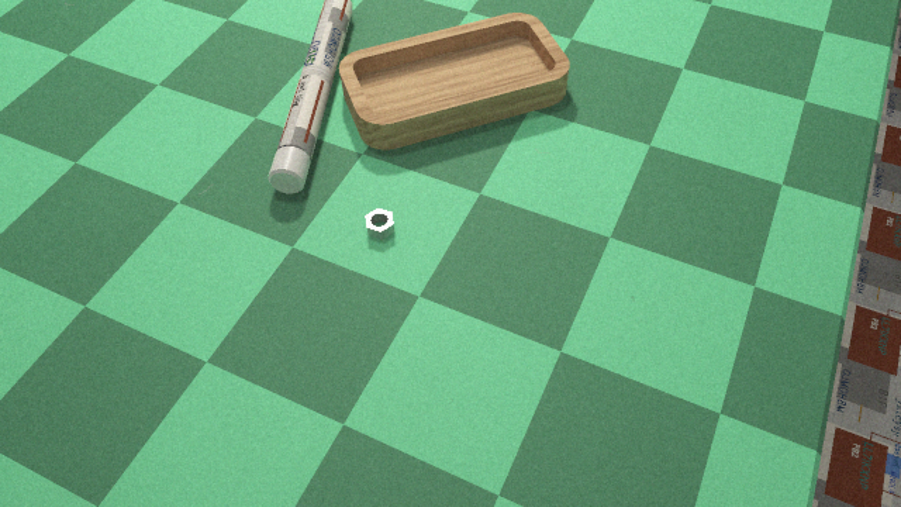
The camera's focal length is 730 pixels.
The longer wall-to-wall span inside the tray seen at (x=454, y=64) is 7.9 centimeters.
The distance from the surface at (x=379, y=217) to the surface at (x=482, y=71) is 8.7 centimeters.
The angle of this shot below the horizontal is 53°.
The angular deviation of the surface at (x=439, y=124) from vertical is 0°.
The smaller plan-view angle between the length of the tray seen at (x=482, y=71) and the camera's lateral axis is 20°.
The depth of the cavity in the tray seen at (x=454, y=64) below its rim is 0.8 centimeters.
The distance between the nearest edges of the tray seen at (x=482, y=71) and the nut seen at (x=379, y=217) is 3.5 centimeters.
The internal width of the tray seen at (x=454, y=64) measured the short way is 3.6 centimeters.
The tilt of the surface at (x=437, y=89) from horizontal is 0°.
